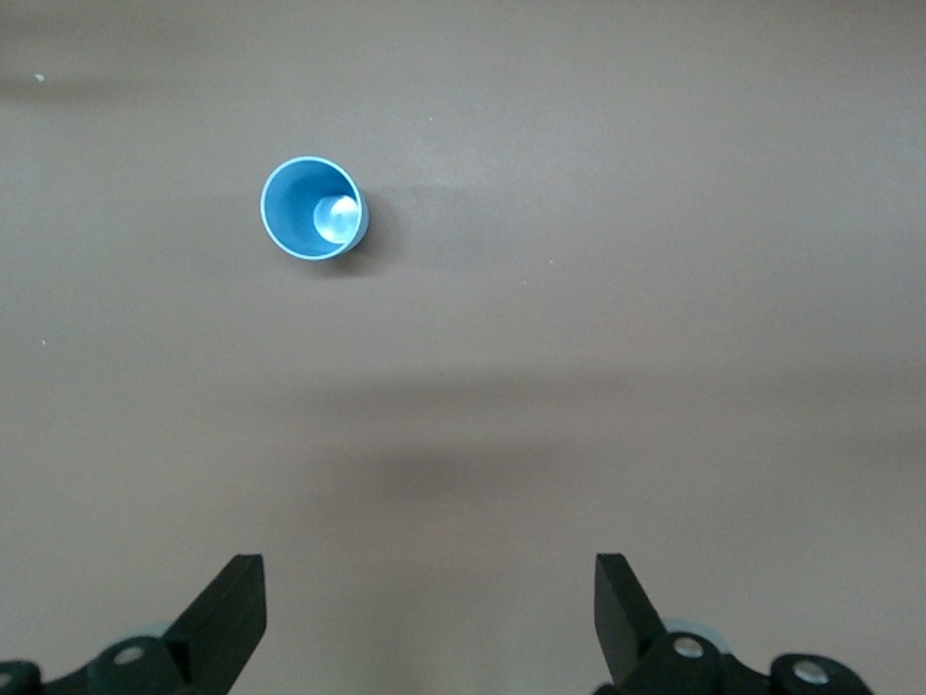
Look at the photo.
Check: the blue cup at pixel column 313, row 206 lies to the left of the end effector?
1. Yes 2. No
1.
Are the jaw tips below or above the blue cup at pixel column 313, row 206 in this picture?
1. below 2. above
1.
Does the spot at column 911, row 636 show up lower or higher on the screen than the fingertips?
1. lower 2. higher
1.
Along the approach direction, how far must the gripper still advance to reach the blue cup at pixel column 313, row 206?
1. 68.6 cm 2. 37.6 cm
2.
